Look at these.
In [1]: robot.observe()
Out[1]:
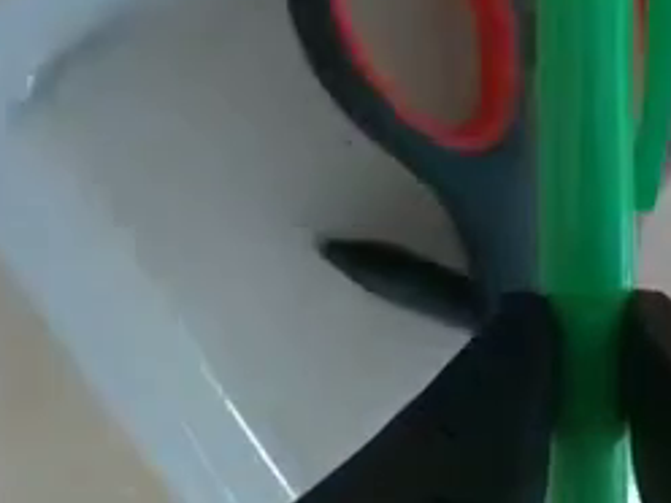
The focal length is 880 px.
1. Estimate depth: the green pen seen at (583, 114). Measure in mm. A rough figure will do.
93 mm.
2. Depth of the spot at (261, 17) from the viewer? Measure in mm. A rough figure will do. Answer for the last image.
145 mm.
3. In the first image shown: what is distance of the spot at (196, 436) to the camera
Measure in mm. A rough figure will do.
163 mm.
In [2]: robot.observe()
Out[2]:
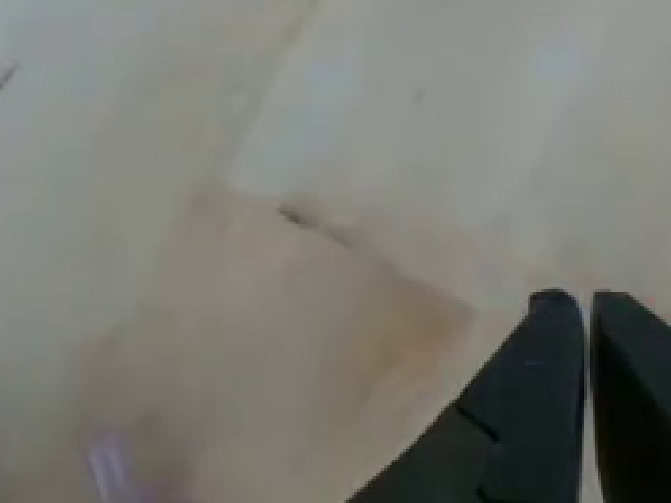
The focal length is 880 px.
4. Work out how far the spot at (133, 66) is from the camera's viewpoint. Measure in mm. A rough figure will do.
135 mm.
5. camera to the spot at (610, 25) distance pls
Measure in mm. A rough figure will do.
130 mm.
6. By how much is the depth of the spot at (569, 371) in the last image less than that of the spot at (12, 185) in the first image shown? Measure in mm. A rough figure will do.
60 mm.
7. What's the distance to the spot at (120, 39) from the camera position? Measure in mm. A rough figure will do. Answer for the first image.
140 mm.
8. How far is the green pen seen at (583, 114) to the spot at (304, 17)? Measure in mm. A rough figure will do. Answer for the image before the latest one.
63 mm.
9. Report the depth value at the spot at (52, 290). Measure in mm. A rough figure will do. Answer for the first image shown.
148 mm.
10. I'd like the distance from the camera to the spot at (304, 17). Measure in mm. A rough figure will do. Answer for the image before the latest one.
143 mm.
